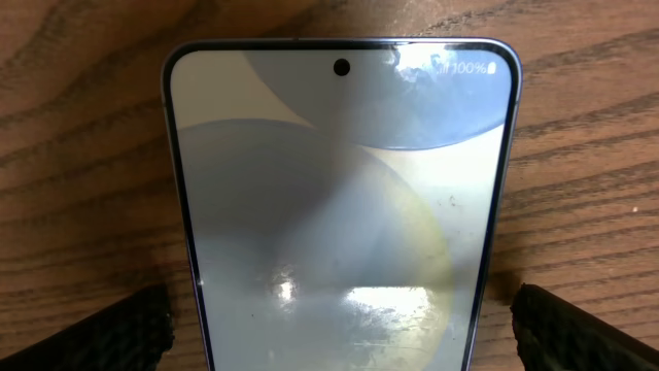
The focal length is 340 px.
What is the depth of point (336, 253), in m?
0.084
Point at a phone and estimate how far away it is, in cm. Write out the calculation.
Pixel: (340, 135)
Endpoints: (180, 204), (498, 204)
Apparent size = 498 − 180 = 318 px
Physical size ≈ 7.6 cm
Distance = focal length × physical size / apparent size = 340 × 7.6 / 318 = 8.1 cm
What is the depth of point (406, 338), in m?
0.094
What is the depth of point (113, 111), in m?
0.079
